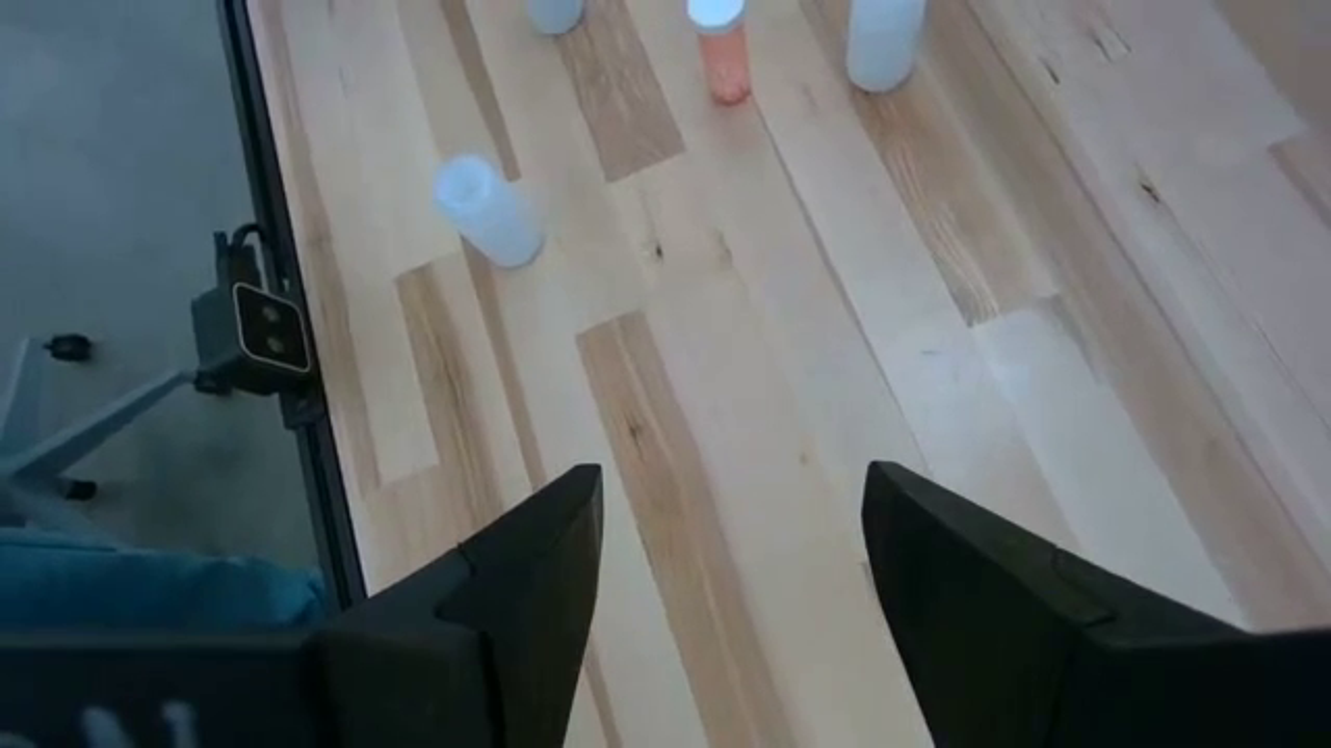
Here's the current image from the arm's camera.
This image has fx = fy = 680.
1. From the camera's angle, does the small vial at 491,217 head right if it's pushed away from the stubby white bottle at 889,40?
no
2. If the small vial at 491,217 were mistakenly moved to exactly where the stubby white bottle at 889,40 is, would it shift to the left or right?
right
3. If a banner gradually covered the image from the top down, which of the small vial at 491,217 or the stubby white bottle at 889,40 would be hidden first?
the stubby white bottle
